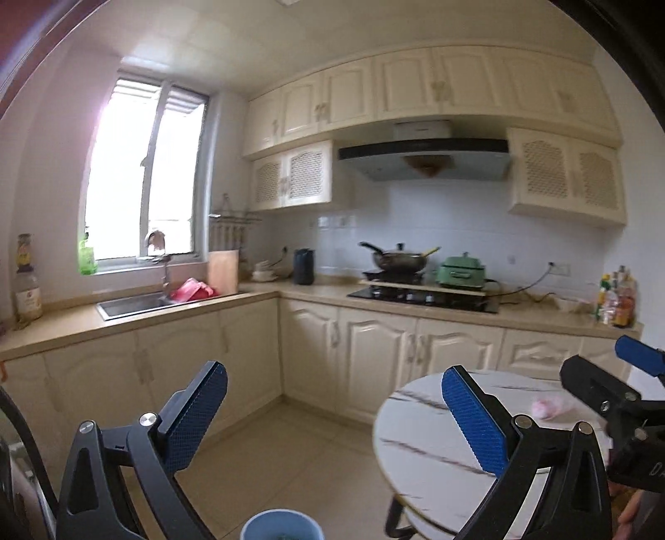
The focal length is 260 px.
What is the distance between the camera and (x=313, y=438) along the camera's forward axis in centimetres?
124.8

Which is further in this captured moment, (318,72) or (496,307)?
(318,72)

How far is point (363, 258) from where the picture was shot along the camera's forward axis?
6.205 ft

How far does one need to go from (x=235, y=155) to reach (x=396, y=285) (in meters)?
1.639

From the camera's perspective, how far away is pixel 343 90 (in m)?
1.374

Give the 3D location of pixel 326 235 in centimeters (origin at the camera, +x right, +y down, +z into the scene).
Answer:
(-5.4, -44.6, 203.0)

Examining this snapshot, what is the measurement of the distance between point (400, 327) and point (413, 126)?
1136 mm

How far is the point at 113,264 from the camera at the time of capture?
44.57 inches

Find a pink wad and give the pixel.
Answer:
(547,407)

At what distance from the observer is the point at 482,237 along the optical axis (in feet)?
4.730

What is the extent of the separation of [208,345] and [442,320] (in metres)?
1.149

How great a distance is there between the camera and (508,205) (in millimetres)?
1256

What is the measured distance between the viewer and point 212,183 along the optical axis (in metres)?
1.671

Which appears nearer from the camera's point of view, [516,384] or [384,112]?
[516,384]

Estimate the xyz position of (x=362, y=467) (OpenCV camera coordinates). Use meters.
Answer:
(0.140, 0.839, 1.031)

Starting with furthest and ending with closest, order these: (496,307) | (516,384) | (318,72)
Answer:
1. (318,72)
2. (496,307)
3. (516,384)

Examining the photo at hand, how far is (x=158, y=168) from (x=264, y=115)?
3.119 feet

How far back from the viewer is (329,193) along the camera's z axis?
1.641 metres
